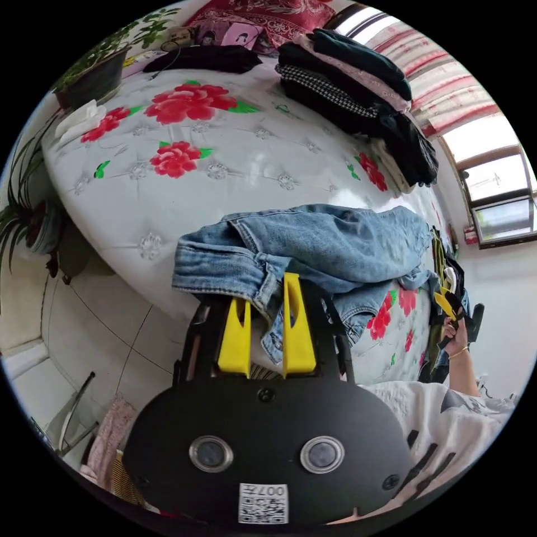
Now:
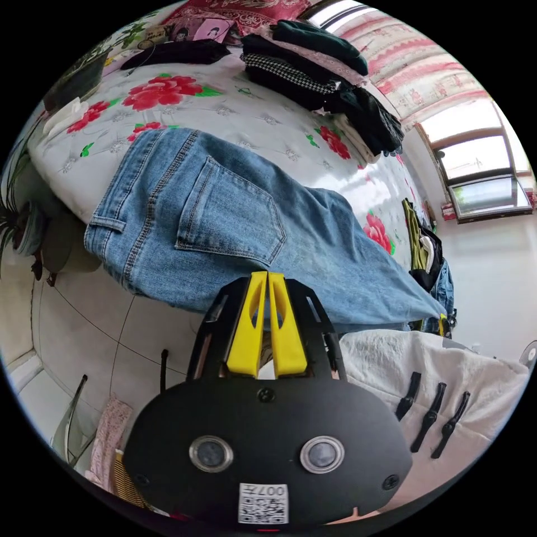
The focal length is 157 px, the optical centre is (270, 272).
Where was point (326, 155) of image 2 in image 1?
[366, 188]
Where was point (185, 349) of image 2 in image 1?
hidden
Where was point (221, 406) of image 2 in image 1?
on the gripper
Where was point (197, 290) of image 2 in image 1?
hidden
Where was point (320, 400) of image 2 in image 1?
on the gripper
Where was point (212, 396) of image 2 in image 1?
on the gripper
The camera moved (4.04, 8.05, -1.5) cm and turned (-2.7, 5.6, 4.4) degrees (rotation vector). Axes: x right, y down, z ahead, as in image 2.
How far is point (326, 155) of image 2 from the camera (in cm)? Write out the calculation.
Same point in image 1: (366, 188)
Lens distortion: too large to triangulate
Depth ~ 35.0 cm
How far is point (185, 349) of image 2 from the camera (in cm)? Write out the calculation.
Same point in image 1: hidden, so can't triangulate
Depth ~ 82.2 cm
